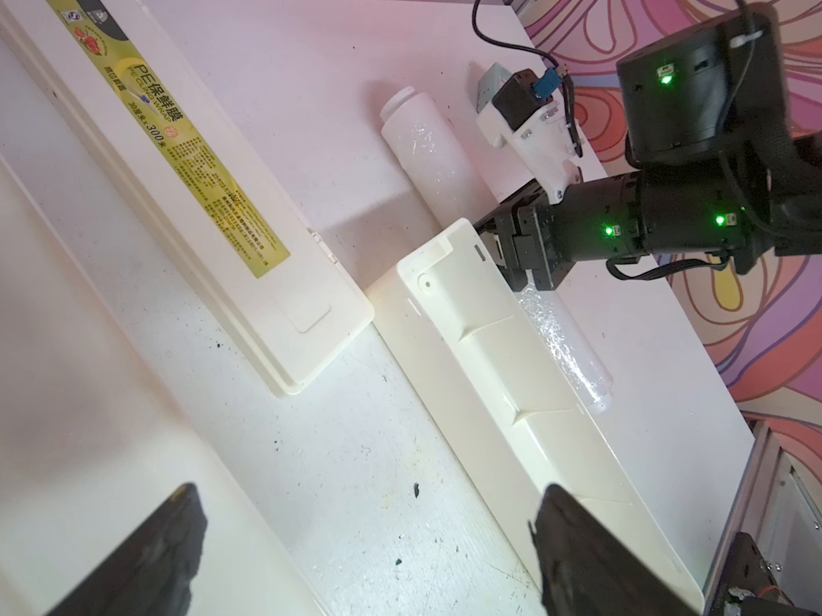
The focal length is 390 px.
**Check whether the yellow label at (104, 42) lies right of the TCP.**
No.

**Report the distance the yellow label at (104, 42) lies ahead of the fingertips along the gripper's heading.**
22.9 cm.

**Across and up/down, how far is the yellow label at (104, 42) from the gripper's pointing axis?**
Left by 16.8 cm; up by 10.6 cm.

